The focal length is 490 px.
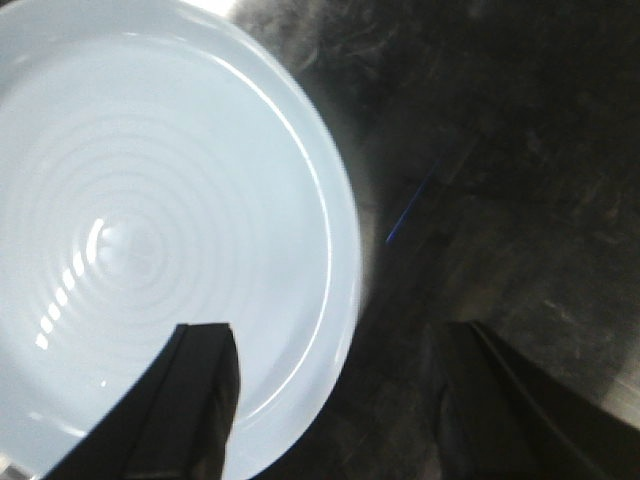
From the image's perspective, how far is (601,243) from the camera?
166 mm

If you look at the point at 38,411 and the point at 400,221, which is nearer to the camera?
the point at 400,221

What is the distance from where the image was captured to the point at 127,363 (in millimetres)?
200

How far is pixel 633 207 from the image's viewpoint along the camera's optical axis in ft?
0.54

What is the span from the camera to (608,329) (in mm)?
166

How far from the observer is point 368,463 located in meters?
0.18

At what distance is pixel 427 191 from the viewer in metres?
0.18

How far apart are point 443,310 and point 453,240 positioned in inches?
1.00

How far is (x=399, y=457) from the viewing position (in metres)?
0.18

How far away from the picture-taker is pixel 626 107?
162mm

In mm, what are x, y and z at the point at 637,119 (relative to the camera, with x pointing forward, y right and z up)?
(161, 103, 34)

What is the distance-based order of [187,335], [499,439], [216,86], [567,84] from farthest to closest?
[216,86] → [567,84] → [187,335] → [499,439]

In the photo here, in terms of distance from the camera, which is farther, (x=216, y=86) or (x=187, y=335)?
(x=216, y=86)

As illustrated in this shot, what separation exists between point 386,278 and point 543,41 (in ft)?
0.32

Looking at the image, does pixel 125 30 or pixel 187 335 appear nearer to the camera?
pixel 187 335

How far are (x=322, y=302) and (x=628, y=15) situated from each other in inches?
5.50

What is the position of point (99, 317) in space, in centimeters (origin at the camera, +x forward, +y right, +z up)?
(20.1, -8.8, -3.8)

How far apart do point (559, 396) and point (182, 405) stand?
6.1 centimetres

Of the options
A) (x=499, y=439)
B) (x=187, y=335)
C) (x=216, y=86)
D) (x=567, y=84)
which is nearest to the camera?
(x=499, y=439)

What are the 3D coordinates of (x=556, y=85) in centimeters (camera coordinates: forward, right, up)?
(16.6, 7.9, 4.6)

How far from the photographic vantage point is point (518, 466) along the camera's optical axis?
6.5 centimetres

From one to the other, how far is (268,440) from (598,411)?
0.459 feet

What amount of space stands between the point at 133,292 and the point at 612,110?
18.4 cm
